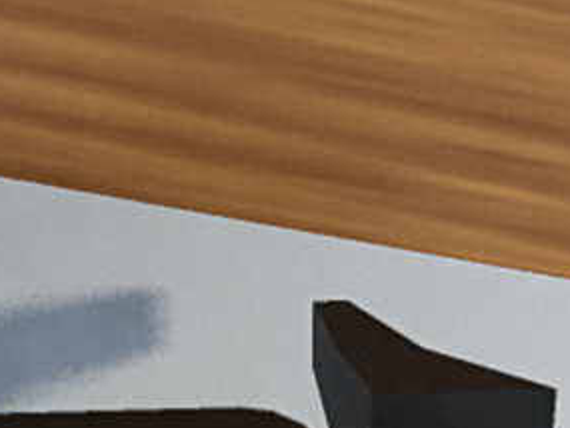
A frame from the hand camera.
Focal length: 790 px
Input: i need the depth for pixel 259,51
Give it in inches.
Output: About 6.3 in.
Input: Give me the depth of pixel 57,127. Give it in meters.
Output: The camera is 0.159 m from pixel 57,127.
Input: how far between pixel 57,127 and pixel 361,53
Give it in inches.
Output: My estimate is 2.5 in.
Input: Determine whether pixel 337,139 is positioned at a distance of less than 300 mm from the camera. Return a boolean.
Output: True
